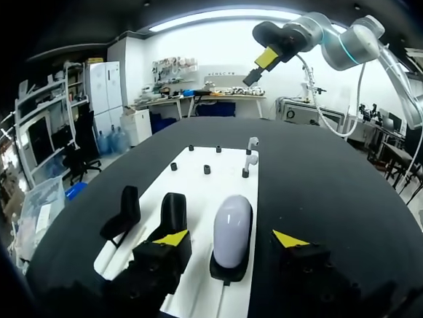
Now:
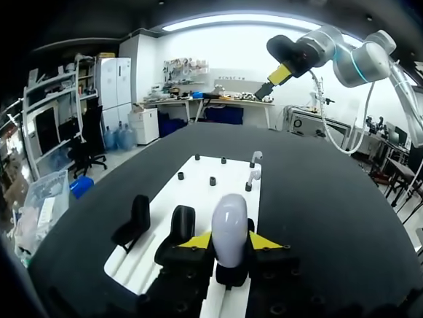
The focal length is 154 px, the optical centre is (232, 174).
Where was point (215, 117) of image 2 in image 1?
[207, 113]
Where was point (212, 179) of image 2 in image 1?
[206, 167]
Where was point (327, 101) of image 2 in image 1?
[319, 90]
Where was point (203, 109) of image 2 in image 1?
[194, 106]
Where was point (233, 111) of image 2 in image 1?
[225, 106]
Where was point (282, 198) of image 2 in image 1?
[281, 181]
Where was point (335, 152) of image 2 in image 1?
[331, 135]
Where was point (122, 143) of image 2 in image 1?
[116, 146]
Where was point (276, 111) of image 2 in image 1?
[268, 104]
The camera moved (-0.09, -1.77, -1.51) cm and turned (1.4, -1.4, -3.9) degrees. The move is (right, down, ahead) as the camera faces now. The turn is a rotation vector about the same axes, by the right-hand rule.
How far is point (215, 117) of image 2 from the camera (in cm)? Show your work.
Match in image 1: (207, 113)
Lens distortion: too large to triangulate
Depth: about 267.2 cm
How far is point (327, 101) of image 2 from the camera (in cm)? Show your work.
Match in image 1: (319, 90)
Lens distortion: too large to triangulate
Depth: about 200.8 cm
